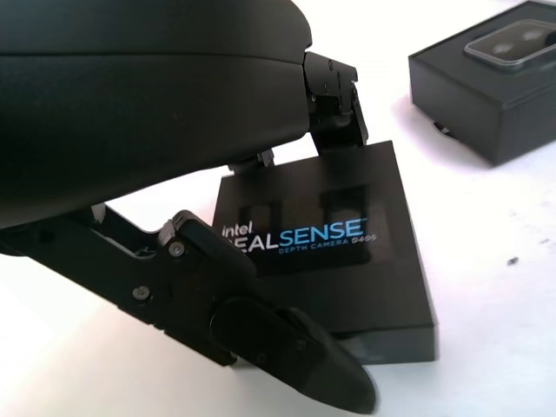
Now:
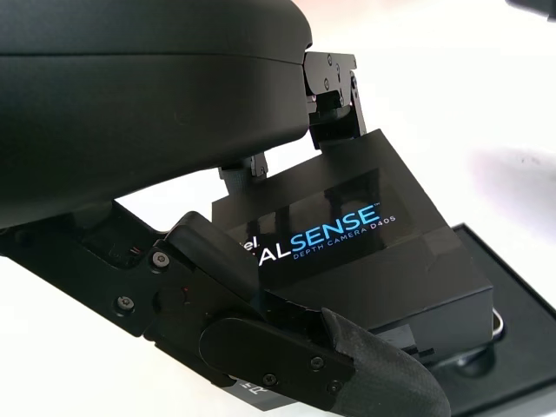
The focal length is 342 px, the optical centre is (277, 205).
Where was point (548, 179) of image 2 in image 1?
out of view
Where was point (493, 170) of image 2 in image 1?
out of view
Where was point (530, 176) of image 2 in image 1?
out of view
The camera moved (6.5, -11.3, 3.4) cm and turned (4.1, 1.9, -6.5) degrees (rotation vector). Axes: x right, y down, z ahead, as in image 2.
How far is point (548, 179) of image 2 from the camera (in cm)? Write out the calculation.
Same point in image 1: out of view, so can't triangulate
Depth by eye ≈ 26.1 cm
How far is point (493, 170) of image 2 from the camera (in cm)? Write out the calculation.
Same point in image 1: out of view, so can't triangulate
Depth by eye ≈ 28.0 cm
